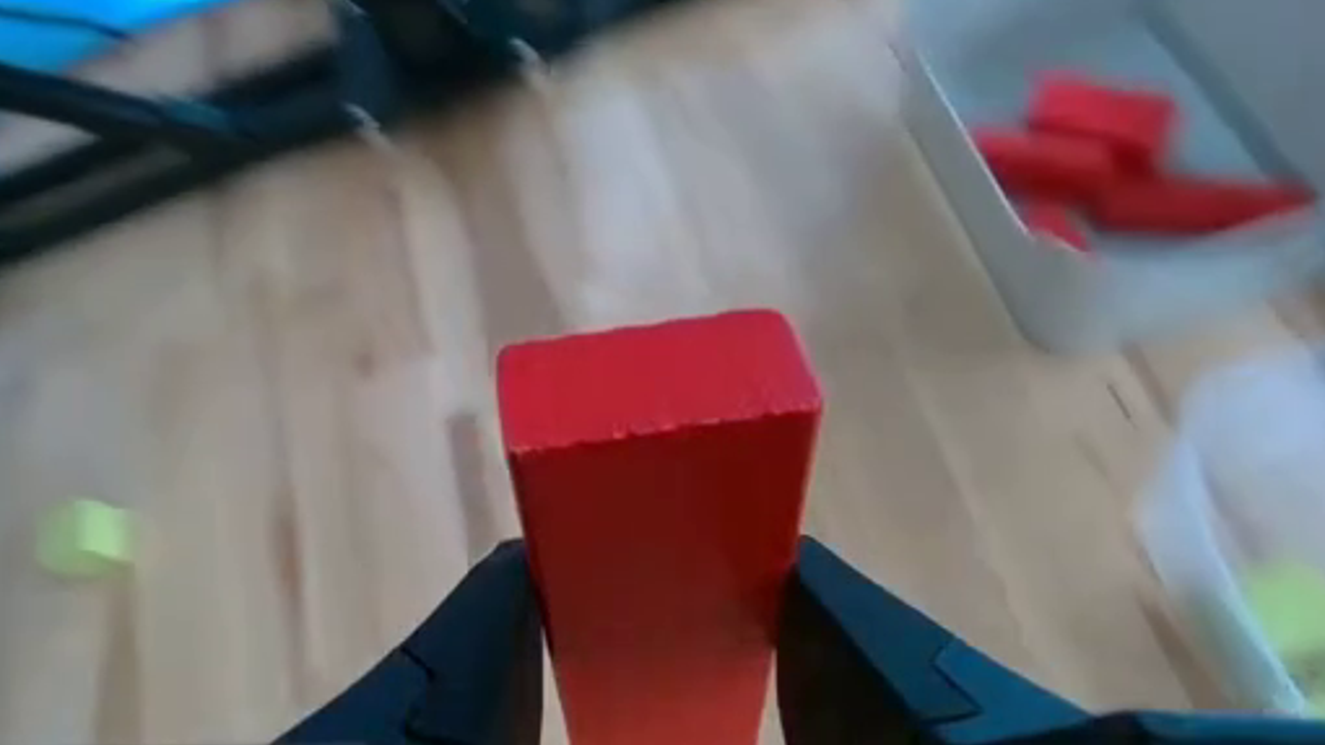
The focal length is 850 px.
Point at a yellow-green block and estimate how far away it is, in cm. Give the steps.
Position in the image: (87, 528)
Opposite edges: (40, 539), (128, 539)
Apparent span = 128 - 40 = 88 px
Physical span: about 4.6 cm
Distance = focal length * physical span / apparent span = 850 * 4.6 / 88 = 44.4 cm
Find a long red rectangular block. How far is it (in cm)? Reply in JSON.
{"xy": [1050, 167], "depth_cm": 38.1}
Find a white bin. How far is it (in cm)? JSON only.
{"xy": [1245, 35], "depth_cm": 36.8}
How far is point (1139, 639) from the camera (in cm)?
32.5
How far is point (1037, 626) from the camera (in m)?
0.336
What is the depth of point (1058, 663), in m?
0.329
